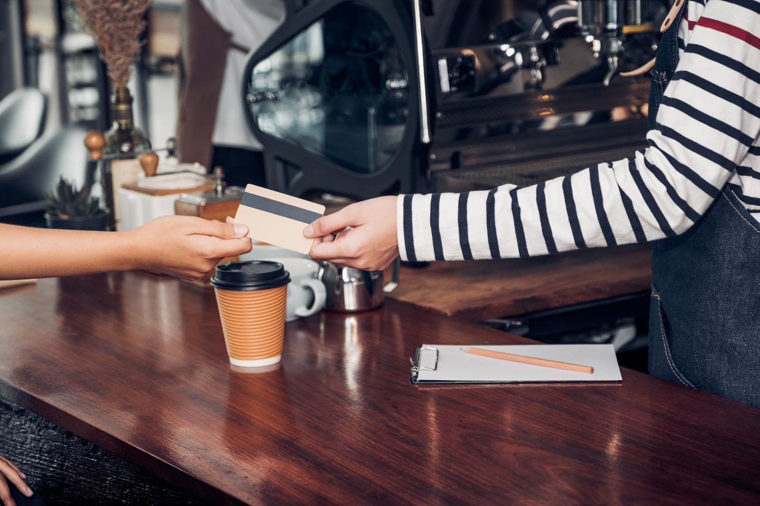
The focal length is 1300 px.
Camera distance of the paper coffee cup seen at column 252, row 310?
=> Approximately 1.4 meters.
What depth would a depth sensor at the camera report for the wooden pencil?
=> Its depth is about 1.4 meters.
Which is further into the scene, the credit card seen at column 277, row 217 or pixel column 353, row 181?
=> Probably pixel column 353, row 181.
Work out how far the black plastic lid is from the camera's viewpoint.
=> 1.4 meters or so.
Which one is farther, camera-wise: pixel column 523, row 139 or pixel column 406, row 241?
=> Pixel column 523, row 139 is more distant.
